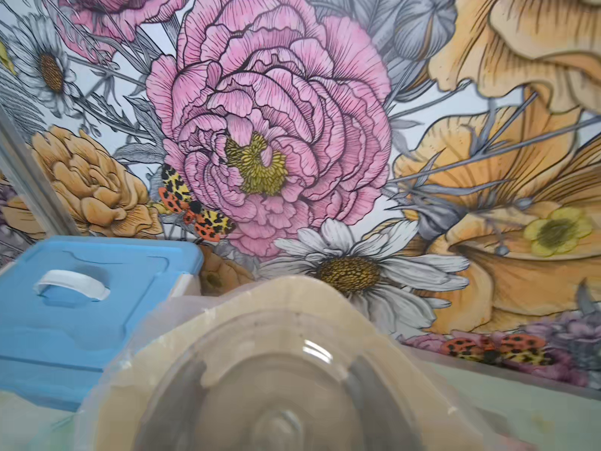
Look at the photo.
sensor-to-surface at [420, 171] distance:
32.8 centimeters
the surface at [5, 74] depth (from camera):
35.2 centimeters
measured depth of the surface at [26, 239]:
45.4 centimeters
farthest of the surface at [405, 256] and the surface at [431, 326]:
The surface at [431, 326]
